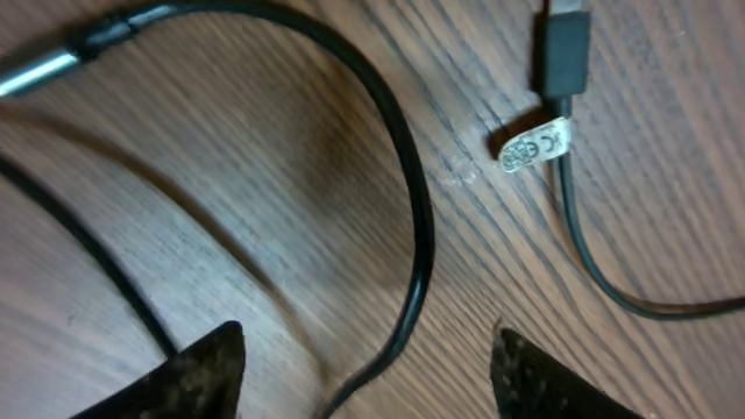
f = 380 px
[request] How far must the end effector travel sideways and vertically to aim directly at the white label tag? (Unit: inches)
[reply] Right by 2in; up by 2in.
[request] Estimate depth: the white label tag. (Unit: inches)
[reply] 4in.
